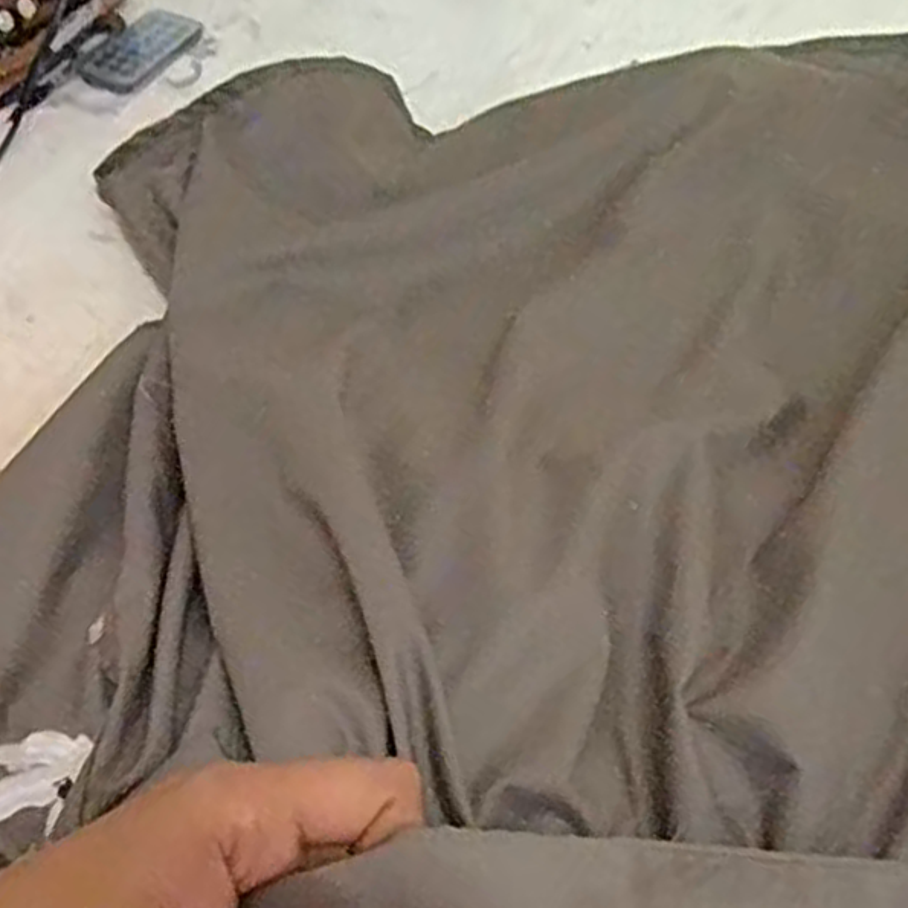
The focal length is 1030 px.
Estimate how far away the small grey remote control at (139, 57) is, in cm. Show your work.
Opposite edges: (90, 85), (192, 18)
True size parallel to the image plane: about 7.6 cm
Size in pixels = sqrt((192 - 90)^2 + (85 - 18)^2) = 122 px
Distance = focal length * true size / size in pixels = 1030 * 7.6 / 122 = 64.2 cm
